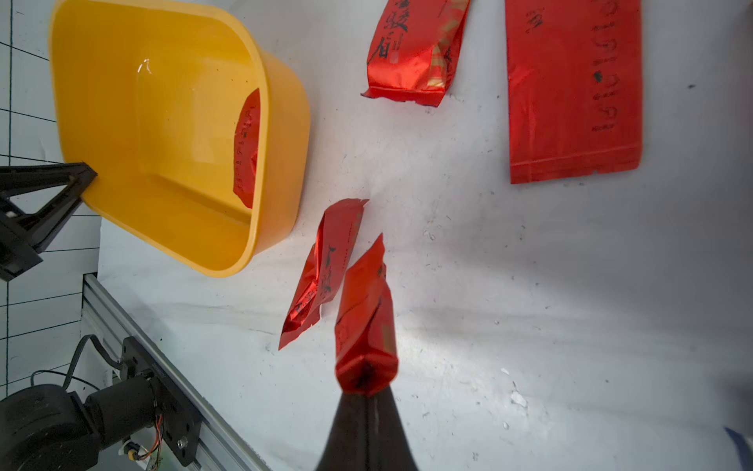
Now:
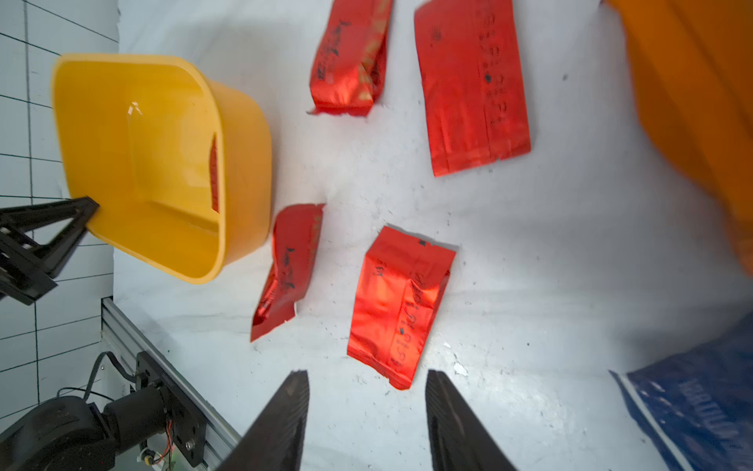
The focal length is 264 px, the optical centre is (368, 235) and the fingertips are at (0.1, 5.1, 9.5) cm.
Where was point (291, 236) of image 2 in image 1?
[335, 234]
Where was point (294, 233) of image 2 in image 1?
[337, 231]
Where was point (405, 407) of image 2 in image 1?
[446, 432]
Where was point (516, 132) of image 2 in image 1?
[625, 143]
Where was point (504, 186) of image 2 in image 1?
[597, 203]
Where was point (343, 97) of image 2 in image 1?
[408, 81]
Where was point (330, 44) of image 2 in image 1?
[396, 18]
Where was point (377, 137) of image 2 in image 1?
[439, 132]
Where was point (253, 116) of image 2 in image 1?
[297, 92]
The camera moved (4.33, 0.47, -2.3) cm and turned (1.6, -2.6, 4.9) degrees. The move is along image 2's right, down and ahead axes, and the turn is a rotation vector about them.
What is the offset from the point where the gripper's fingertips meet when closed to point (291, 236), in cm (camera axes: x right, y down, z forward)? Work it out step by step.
Same point in image 1: (335, 234)
Lens distortion: small
Without the rotation = (335, 234) rotated by (-1.6, 2.6, -4.9) degrees = (347, 244)
Shift in x = 347 - 291 = 56 px
Pixels from centre = 347 - 368 = -21 px
Depth = (focal length × move right - pixels from centre × move ahead) / shift = (264 × 4.33 - (-21) × (-2.3)) / 56 = (1143.12 - 48.3) / 56 = 1094.82 / 56 = 19.6 cm
Right of the camera = (x - centre x) × depth / focal length = (291 - 368) × 19.6 / 264 = -5.7 cm
Down from the camera = (y - centre y) × depth / focal length = (236 - 235) × 19.6 / 264 = 0.1 cm
Offset = (right, down, depth) - fingertips = (-5.7, 0.1, 19.6) - (0.1, 5.1, 9.5) = (-5.8, -5.0, 10.1) cm
Would the fingertips close on that exact spot? no
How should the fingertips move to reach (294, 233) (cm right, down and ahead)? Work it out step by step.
Same point in image 1: (337, 231)
Lens distortion: small
Without the rotation = (337, 231) rotated by (-1.6, 2.6, -4.9) degrees = (349, 241)
Shift in x = 349 - 294 = 55 px
Pixels from centre = 349 - 368 = -19 px
Depth = (focal length × move right - pixels from centre × move ahead) / shift = (264 × 4.33 - (-19) × (-2.3)) / 55 = (1143.12 - 43.7) / 55 = 1099.42 / 55 = 20.0 cm
Right of the camera = (x - centre x) × depth / focal length = (294 - 368) × 20.0 / 264 = -5.6 cm
Down from the camera = (y - centre y) × depth / focal length = (233 - 235) × 20.0 / 264 = -0.2 cm
Offset = (right, down, depth) - fingertips = (-5.6, -0.2, 20.0) - (0.1, 5.1, 9.5) = (-5.7, -5.3, 10.5) cm
Would the fingertips close on that exact spot? no
